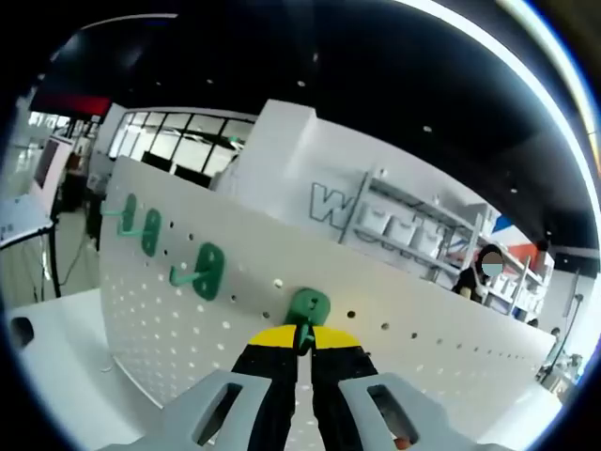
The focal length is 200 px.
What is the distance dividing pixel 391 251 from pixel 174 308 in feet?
8.553

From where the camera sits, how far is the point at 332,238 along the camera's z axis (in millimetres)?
2594

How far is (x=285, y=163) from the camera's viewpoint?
240.5cm

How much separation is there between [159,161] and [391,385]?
2.993 metres

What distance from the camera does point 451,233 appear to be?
7.571ft

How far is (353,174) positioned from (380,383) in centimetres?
269.4

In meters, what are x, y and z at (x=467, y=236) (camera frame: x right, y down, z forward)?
(2.291, 0.051, 2.109)

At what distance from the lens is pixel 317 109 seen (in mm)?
2376

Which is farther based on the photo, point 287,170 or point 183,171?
point 183,171

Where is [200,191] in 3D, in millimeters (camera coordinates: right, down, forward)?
(-78, -31, 133)

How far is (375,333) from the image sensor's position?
0.115 m

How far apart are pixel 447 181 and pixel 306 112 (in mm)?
2243

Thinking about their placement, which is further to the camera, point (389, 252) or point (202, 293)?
point (389, 252)

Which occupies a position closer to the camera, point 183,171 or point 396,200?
point 396,200

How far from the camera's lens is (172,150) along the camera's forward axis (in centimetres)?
332.7

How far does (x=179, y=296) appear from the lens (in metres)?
0.140

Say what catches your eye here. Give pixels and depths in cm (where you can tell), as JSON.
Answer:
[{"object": "pegboard", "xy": [169, 329], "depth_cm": 14.5}, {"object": "person", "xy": [484, 272]}]

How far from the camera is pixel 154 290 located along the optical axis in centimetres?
14.6
